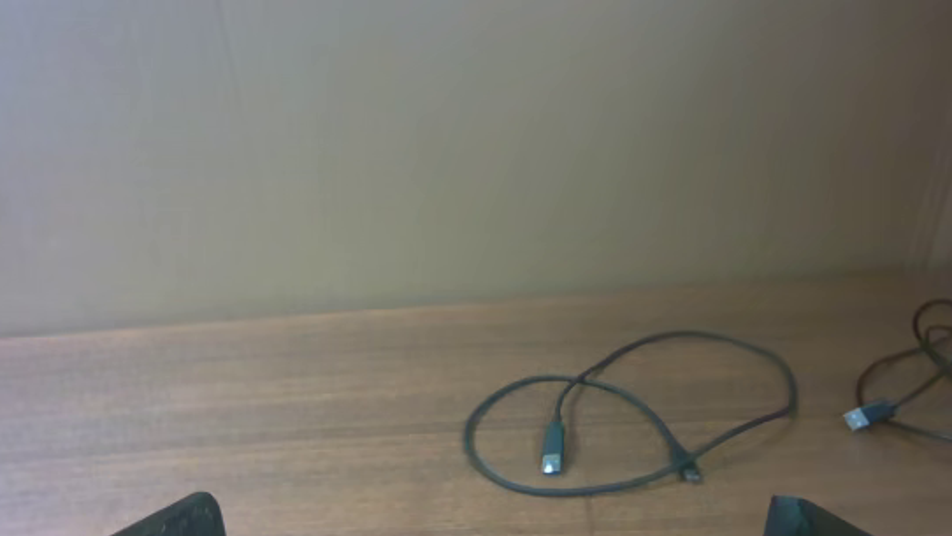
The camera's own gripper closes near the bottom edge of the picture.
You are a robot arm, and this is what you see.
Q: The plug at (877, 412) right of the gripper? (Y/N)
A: Y
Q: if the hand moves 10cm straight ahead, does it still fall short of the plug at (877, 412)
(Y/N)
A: Y
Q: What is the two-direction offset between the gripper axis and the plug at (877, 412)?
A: 26.0cm right, 15.4cm down
